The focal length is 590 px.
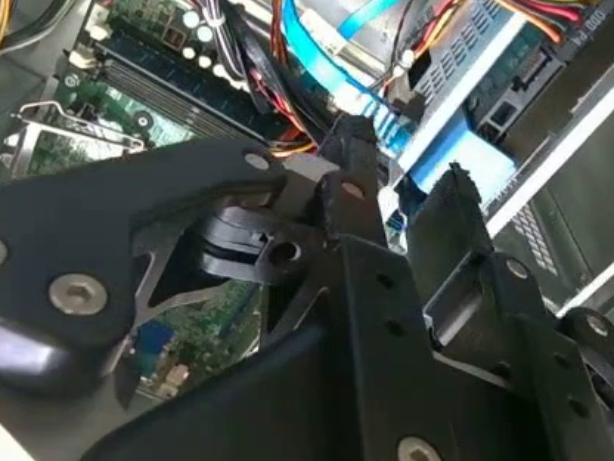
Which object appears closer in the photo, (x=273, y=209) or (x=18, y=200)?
(x=18, y=200)

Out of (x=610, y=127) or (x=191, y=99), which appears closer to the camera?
(x=610, y=127)

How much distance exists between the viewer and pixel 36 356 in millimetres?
65

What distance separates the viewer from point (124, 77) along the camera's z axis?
1.033 ft

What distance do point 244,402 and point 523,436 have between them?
0.039 metres

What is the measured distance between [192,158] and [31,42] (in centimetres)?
26.5

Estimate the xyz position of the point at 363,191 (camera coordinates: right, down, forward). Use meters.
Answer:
(0.012, -0.008, 0.121)

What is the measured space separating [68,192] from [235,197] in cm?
2.7

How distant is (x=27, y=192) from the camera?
0.265ft

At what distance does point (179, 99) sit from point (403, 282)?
255mm

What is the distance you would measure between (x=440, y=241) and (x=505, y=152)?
6.9 centimetres

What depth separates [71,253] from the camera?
75 mm

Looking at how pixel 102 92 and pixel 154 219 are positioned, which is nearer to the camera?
pixel 154 219

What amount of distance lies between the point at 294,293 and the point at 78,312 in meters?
0.047

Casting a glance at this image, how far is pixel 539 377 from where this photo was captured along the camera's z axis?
0.083m

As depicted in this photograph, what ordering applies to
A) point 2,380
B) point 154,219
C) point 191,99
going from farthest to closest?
point 191,99 → point 154,219 → point 2,380

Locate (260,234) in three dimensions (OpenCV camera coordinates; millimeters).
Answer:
(-8, 1, 105)

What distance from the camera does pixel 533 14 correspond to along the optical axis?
0.526 ft

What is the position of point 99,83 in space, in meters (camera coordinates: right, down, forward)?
(-0.115, -0.082, 0.335)

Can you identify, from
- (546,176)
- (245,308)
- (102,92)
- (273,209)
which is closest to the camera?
(273,209)

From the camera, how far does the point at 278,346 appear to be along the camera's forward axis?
8.0 centimetres

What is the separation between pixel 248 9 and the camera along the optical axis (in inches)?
12.31

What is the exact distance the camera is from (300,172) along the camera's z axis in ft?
0.382
